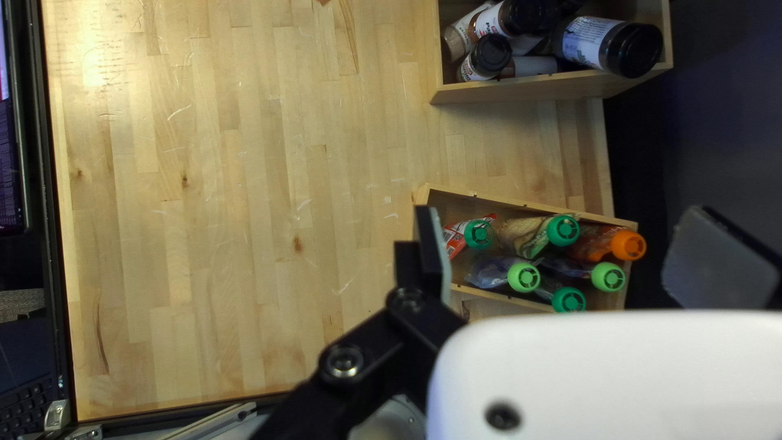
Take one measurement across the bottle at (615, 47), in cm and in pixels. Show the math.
True size ≈ 12.9 cm
Edge pixels: (552, 39), (661, 54)
Apparent size = √((661 - 552)² + (54 - 39)²) = 110 px
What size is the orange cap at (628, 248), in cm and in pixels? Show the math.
True size ≈ 3.2 cm
Edge pixels: (628, 230), (628, 260)
Apparent size = 260 - 230 = 30 px
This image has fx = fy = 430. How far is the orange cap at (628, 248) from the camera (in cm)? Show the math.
Depth = focal length · true size / apparent size = 430 · 3.2 / 30 = 45.9 cm
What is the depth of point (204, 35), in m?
0.58
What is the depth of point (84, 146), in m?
0.57
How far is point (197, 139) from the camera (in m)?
0.58
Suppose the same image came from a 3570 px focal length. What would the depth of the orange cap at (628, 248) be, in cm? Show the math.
Depth = focal length · true size / apparent size = 3570 · 3.2 / 30 = 380.8 cm
